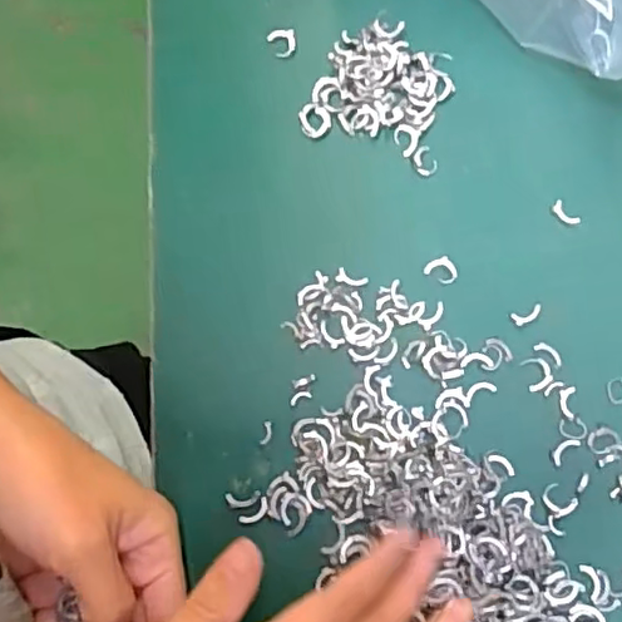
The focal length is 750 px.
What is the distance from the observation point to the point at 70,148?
1181 mm

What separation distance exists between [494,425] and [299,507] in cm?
9.1

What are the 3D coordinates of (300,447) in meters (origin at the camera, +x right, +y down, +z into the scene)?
(-0.003, 0.059, 0.324)

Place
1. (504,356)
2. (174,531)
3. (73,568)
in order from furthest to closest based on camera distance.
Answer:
(504,356)
(174,531)
(73,568)

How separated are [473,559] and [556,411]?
7.3cm

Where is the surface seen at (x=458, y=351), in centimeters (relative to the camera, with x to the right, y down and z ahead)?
(6.7, 1.8, 32.8)

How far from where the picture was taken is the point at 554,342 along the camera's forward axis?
32.4 cm

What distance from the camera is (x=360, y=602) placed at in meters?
0.262

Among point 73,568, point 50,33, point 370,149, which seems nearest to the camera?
point 73,568

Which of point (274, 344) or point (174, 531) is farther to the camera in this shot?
point (274, 344)

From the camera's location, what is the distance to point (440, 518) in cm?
30.5

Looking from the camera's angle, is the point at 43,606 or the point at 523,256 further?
the point at 523,256

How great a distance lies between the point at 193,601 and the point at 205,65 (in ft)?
0.823

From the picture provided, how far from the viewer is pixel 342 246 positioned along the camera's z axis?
34.7 centimetres

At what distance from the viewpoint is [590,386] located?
0.319m

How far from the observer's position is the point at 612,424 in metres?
0.314

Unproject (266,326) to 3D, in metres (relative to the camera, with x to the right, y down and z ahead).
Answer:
(-0.018, 0.008, 0.342)

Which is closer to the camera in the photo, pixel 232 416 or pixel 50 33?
pixel 232 416

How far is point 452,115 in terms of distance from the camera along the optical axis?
35.8cm

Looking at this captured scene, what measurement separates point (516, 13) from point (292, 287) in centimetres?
17.3

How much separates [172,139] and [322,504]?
18.7 cm

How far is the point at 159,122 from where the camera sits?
375mm

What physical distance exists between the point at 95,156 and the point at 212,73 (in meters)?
0.846
